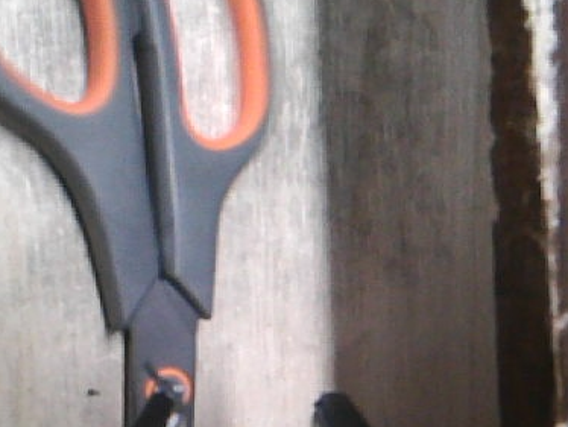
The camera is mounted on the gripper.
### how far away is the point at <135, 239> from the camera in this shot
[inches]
Depth: 6.6 in.

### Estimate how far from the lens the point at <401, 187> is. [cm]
Estimated at 22.3 cm.

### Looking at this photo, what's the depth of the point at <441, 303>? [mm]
Depth: 230 mm.

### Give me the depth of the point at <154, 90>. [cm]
About 17.3 cm from the camera.

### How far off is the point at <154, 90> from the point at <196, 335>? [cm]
Approximately 6.0 cm.

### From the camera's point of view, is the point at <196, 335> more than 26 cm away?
no

